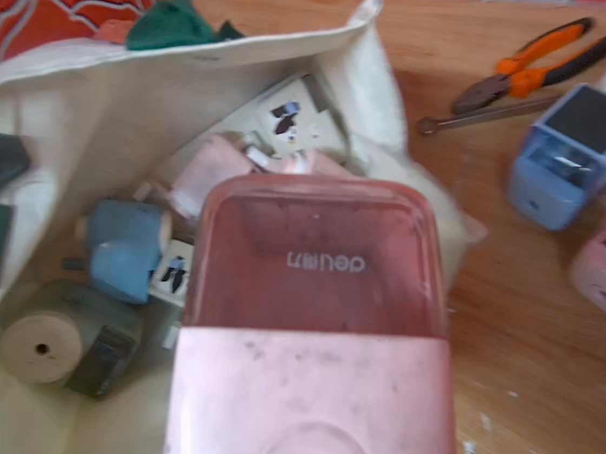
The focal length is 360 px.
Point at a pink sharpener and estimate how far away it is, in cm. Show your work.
Pixel: (308, 377)
Opposite edges: (173, 375), (449, 375)
Apparent span = 449 - 173 = 276 px
Actual span ~ 5.0 cm
Distance = focal length * actual span / apparent span = 360 * 5.0 / 276 = 6.5 cm
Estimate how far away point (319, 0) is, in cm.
56.1
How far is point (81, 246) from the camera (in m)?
0.342
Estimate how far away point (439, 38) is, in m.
0.440
